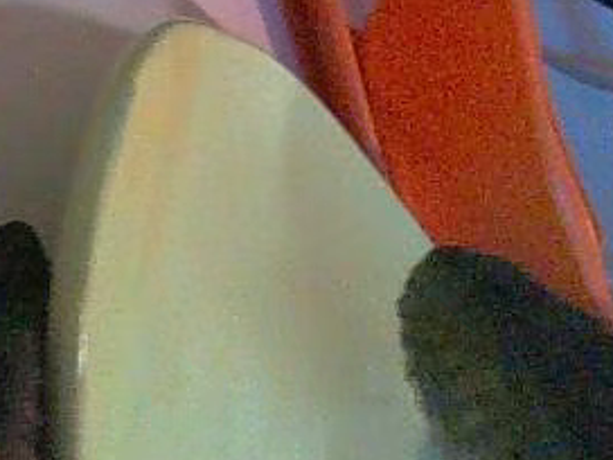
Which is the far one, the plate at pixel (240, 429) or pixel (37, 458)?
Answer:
The plate at pixel (240, 429) is more distant.
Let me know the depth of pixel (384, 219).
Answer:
8.0 inches.
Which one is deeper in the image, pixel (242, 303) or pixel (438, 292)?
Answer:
Pixel (242, 303) is further.
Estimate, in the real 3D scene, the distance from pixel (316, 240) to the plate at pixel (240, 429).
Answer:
1.9 inches or so.
